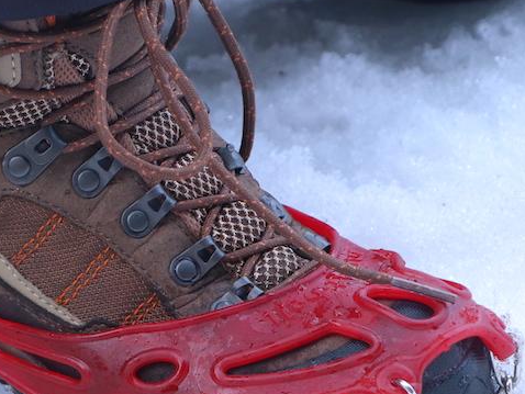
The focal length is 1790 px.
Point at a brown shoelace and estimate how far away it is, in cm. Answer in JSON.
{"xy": [180, 112], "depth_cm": 64.4}
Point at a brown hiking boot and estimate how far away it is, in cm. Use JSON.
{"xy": [102, 231], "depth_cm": 65.0}
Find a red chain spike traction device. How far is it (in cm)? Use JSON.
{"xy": [216, 356], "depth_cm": 62.9}
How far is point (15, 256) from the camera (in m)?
0.66
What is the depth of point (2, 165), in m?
0.65
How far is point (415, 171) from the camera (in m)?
0.81
